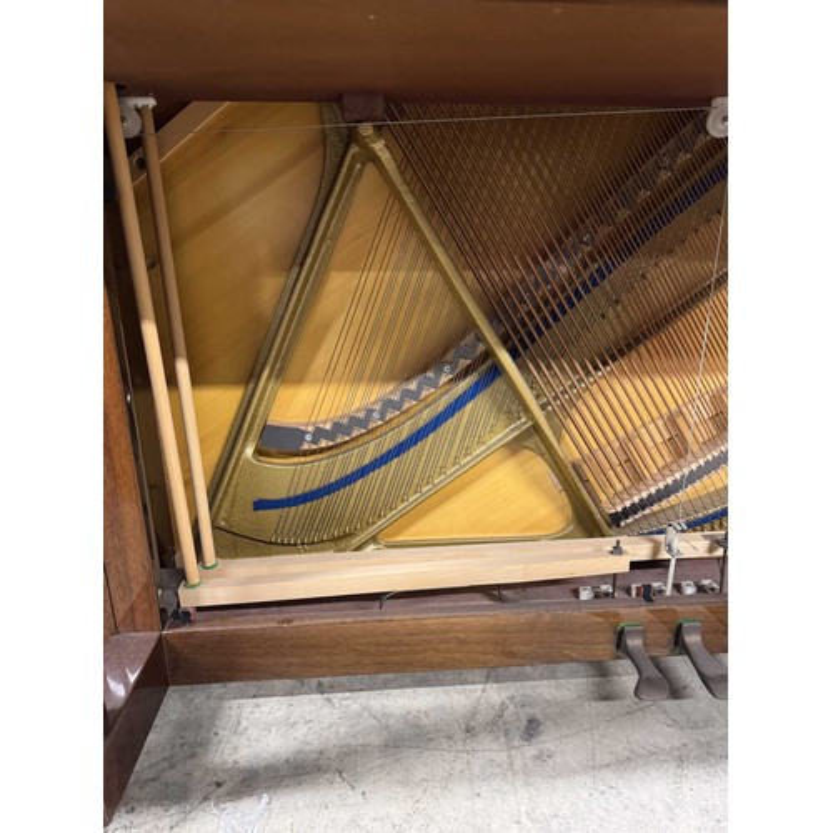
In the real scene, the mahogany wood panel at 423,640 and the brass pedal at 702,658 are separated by 0.32 metres, point to point.
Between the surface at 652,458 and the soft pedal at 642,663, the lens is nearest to the soft pedal at 642,663.
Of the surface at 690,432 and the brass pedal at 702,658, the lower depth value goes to the brass pedal at 702,658.
